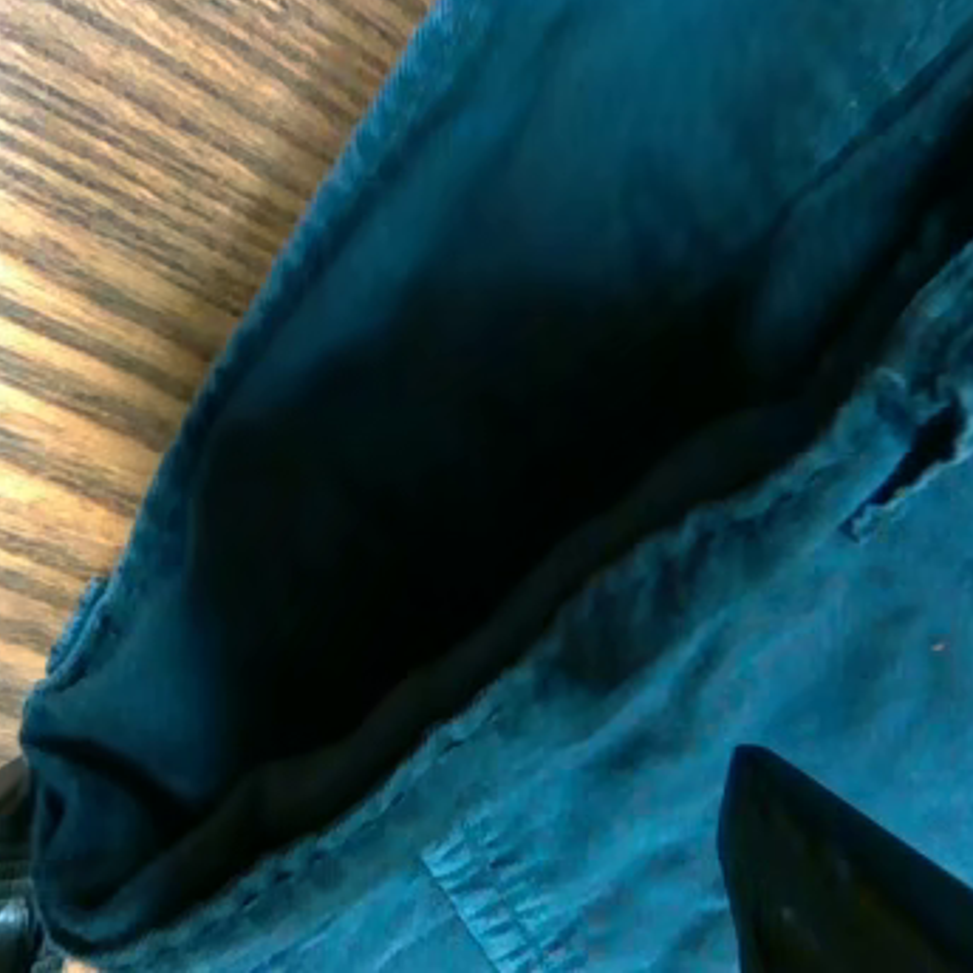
Q1. Does aligning the hand with the blue fabric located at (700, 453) involve moving right?
A1. yes

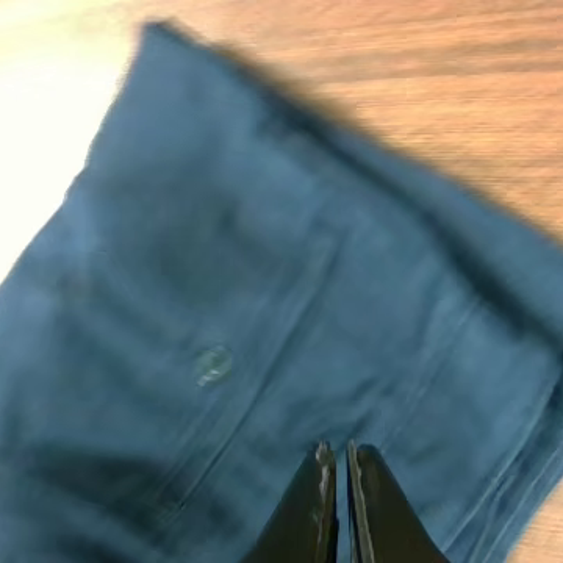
Q2. Does aligning the hand with the blue fabric located at (268, 297) involve moving right?
A2. no

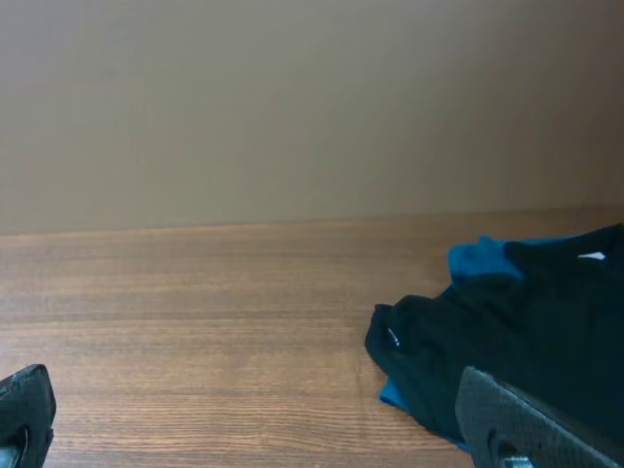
Q3. Does aligning the hand with the black garment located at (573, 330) involve moving right?
A3. yes

